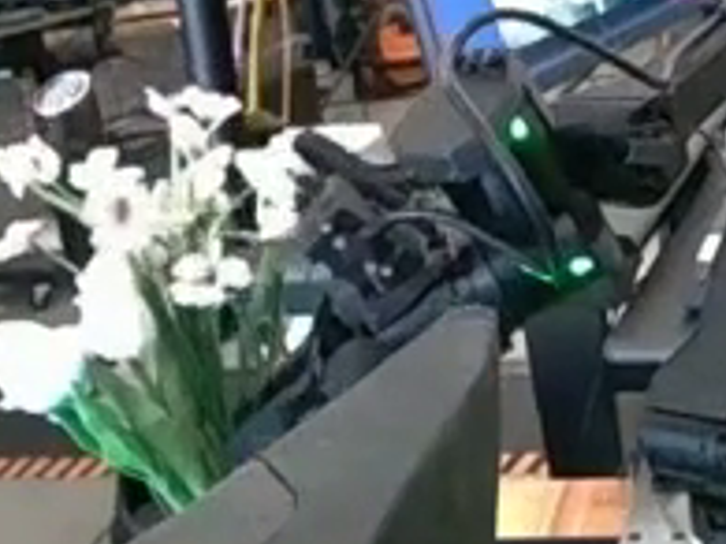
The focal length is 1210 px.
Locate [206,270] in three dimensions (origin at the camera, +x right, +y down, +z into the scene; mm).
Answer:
(-72, -2, 599)

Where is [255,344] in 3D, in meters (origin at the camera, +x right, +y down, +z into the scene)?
(-0.051, 0.035, 0.631)

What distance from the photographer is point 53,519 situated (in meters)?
2.934

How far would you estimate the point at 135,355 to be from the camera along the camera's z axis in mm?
601

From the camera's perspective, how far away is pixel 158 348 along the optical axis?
23.91 inches

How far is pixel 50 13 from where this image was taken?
167.36 inches

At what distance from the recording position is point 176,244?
60.2 cm

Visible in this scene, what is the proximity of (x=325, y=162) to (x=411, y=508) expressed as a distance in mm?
517

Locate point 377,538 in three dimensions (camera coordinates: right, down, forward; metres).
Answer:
(0.001, 0.014, 0.068)

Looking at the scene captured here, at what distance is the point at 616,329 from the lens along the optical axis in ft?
3.548

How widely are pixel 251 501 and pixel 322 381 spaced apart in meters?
0.542

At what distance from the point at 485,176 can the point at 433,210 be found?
3.0 cm

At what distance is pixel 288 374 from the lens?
63.8 cm

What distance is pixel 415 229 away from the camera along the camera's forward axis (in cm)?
57.9

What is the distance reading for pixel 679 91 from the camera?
646 millimetres

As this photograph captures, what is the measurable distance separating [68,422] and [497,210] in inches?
8.83
